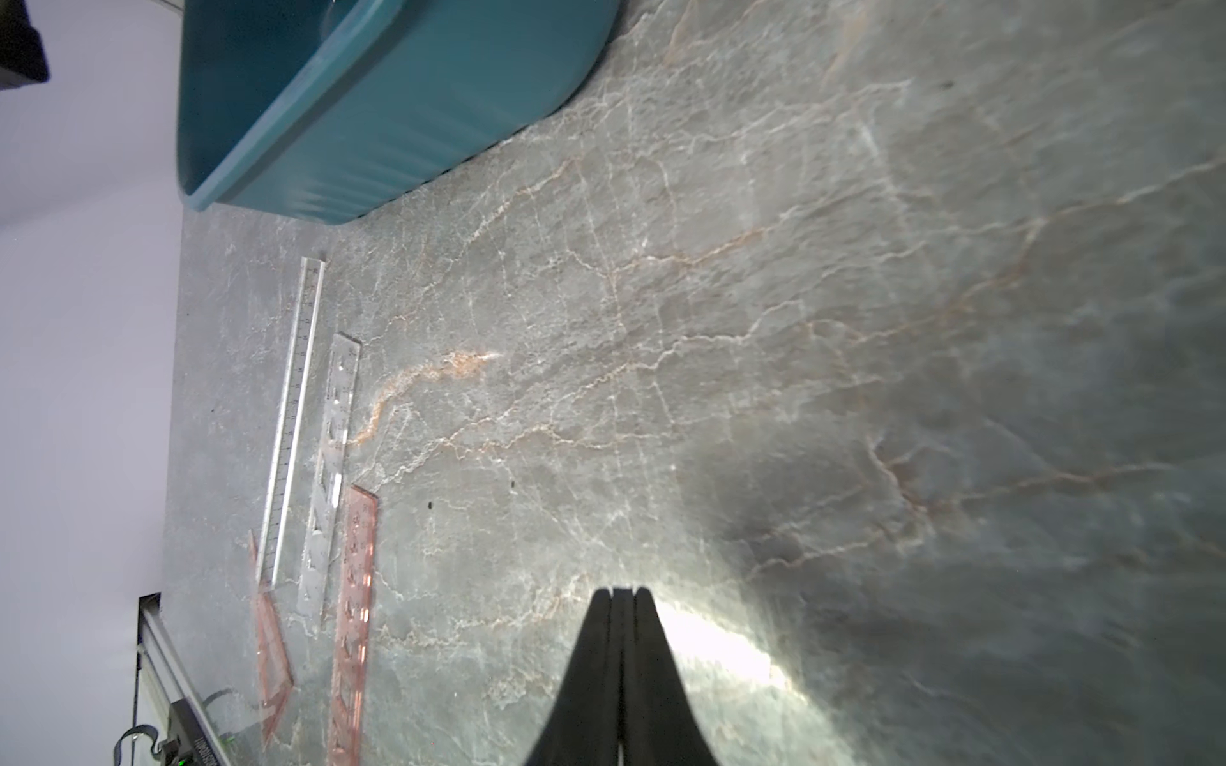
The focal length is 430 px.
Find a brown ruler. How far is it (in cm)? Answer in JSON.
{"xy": [359, 503], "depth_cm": 22.3}
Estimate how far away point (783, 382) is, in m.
0.11
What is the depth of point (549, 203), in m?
0.15
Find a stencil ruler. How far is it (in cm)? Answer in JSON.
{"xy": [312, 267], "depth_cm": 27.2}
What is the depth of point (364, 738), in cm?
21.4
